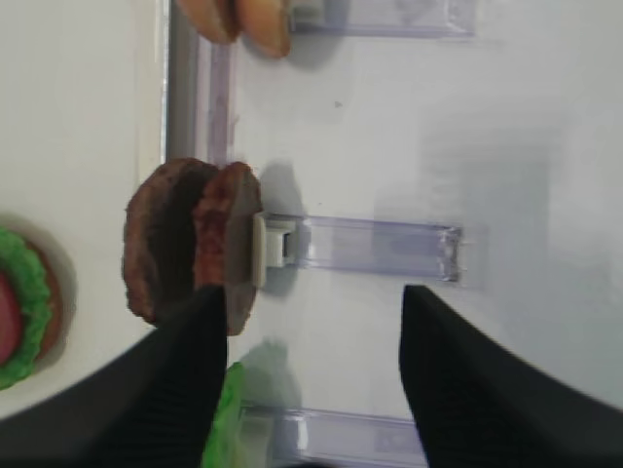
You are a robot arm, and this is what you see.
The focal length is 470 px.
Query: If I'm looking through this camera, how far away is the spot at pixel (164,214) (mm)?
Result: approximately 232 mm
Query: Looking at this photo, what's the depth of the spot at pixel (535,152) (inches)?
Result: approximately 11.3 in
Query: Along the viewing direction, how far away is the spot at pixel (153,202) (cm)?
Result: approximately 22.7 cm
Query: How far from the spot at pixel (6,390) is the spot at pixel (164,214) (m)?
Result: approximately 0.205 m
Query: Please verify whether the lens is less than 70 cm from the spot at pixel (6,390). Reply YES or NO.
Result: YES
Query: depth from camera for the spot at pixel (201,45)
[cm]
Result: approximately 30.0 cm
